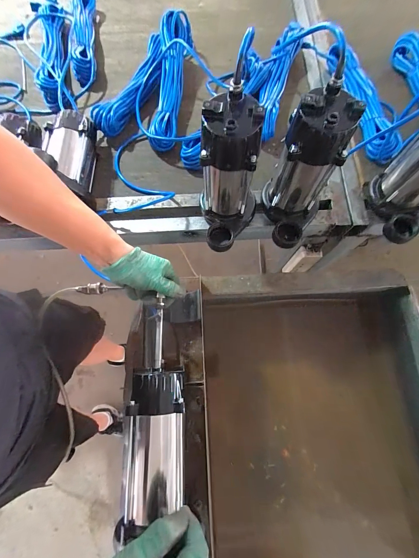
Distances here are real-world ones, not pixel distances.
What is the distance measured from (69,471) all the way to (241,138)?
143.0cm

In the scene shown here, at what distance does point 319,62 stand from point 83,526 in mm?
1891

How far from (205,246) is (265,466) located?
94.4 centimetres

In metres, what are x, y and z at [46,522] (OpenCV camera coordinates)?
(-0.696, 1.043, 1.088)

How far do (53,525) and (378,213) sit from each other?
5.462 ft

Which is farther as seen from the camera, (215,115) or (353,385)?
(353,385)

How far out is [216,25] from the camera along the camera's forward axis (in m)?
0.824

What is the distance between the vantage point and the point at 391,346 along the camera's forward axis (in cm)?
63.3

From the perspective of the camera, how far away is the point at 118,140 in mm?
632

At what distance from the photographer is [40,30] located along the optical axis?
2.412 feet

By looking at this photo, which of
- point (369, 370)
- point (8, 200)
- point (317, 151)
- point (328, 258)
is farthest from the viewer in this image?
point (328, 258)

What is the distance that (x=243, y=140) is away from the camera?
0.350 metres

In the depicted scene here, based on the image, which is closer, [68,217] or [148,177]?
[68,217]

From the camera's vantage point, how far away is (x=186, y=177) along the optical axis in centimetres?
61.3

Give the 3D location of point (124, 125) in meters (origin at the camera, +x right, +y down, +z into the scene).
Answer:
(-0.212, -0.385, 0.638)

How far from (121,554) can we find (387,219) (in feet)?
2.257

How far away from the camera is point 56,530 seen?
42.49 inches

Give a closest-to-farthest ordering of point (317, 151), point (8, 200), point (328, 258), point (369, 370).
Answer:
point (8, 200), point (317, 151), point (369, 370), point (328, 258)

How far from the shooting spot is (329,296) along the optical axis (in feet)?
2.011

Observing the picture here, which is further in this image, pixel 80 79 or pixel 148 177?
pixel 80 79

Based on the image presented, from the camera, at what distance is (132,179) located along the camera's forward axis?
0.609 metres

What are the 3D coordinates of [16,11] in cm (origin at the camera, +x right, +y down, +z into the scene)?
(-62.6, -86.7, 82.6)

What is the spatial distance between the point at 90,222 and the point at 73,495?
4.287 feet
